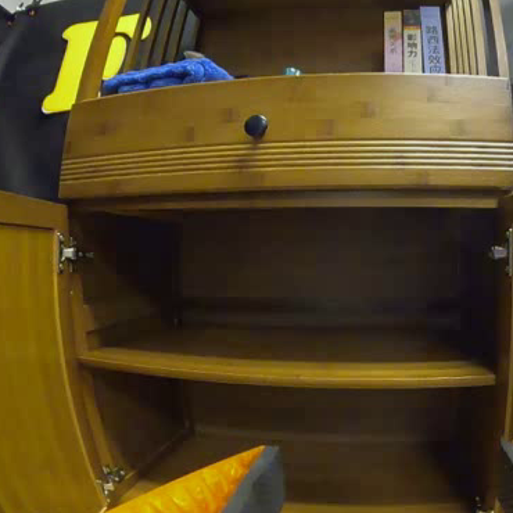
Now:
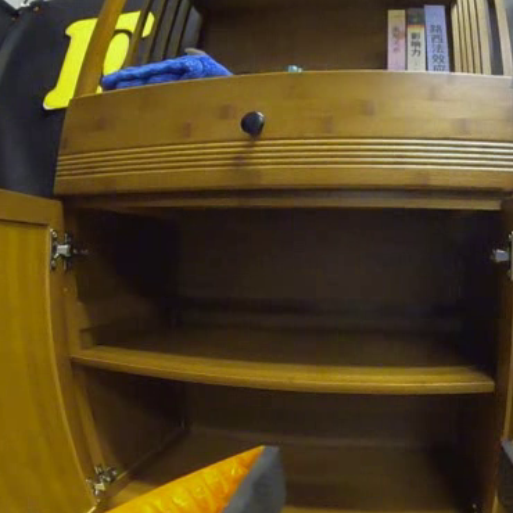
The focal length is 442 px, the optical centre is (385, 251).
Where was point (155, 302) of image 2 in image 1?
[159, 303]
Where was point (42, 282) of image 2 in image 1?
[50, 284]
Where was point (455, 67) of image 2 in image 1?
[451, 67]
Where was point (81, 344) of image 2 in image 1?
[88, 346]
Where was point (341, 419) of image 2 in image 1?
[344, 415]
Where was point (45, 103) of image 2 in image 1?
[43, 107]
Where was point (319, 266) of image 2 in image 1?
[320, 265]
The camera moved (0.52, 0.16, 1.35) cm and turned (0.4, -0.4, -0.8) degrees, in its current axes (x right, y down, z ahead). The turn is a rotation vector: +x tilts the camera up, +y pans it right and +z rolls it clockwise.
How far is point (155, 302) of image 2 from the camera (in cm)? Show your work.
In image 1: (159, 303)
Lens distortion: too large to triangulate
Depth by eye ≈ 72.5 cm
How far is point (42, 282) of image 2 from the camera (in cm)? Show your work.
In image 1: (50, 284)
Lens distortion: too large to triangulate
Depth by eye ≈ 42.0 cm
